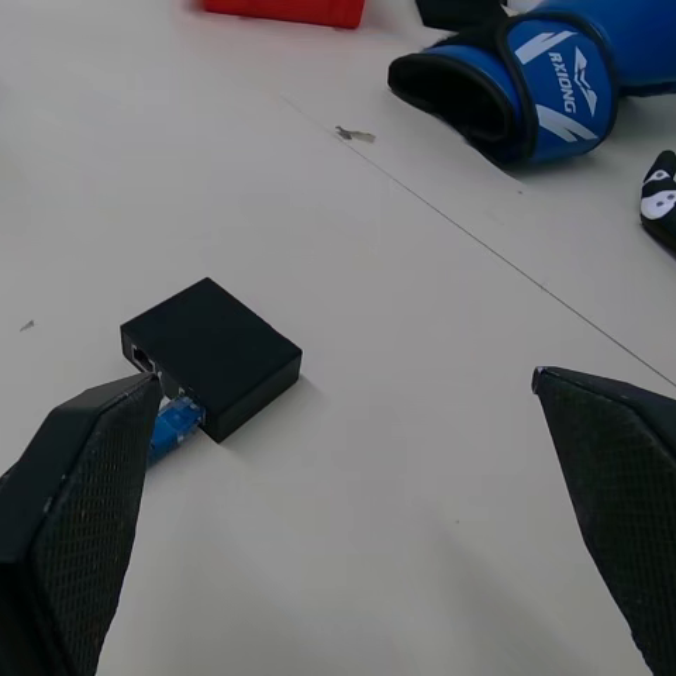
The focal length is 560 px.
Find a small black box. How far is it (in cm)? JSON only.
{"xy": [211, 351], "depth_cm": 20.3}
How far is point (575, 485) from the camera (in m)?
0.09
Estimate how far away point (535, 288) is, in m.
0.30
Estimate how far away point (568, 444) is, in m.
0.09
